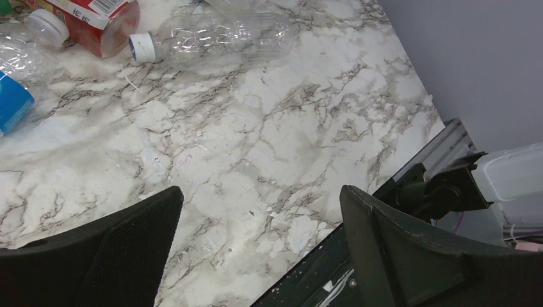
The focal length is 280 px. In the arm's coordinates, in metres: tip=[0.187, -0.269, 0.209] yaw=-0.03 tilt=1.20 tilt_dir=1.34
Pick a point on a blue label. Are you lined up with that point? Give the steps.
Blue label: pixel (16, 97)
Where the gripper would land if lowered straight down: (187, 215)
Gap right in the image ≈ -0.160 m
Gap up in the image ≈ 0.092 m
Image right, in the arm's axes = (cos(yaw), sin(yaw)) = (cos(-0.03), sin(-0.03)) = (1.000, -0.030)
Image up, in the arm's axes = (-sin(yaw), cos(yaw)) = (0.030, 1.000)
Move = gap right × image right + gap up × image up = -0.160 × (1.000, -0.030) + 0.092 × (0.030, 1.000) = (-0.157, 0.097) m
Goal = tip + move = (0.187, -0.269) + (-0.157, 0.097) = (0.030, -0.172) m
Distance to move = √((-0.157)² + 0.097²) = 0.185 m
Lined up (within 0.02 m)? 0.185 ≥ 0.02, so no
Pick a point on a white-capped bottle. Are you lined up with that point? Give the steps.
White-capped bottle: pixel (200, 41)
Where the gripper would land if lowered straight down: (187, 215)
Gap right in the image ≈ -0.002 m
Gap up in the image ≈ 0.235 m
Image right, in the arm's axes = (cos(yaw), sin(yaw)) = (cos(-0.03), sin(-0.03)) = (1.000, -0.030)
Image up, in the arm's axes = (-sin(yaw), cos(yaw)) = (0.030, 1.000)
Move = gap right × image right + gap up × image up = -0.002 × (1.000, -0.030) + 0.235 × (0.030, 1.000) = (0.005, 0.235) m
Goal = tip + move = (0.187, -0.269) + (0.005, 0.235) = (0.192, -0.034) m
Distance to move = √(0.005² + 0.235²) = 0.235 m
Lined up (within 0.02 m)? 0.235 ≥ 0.02, so no
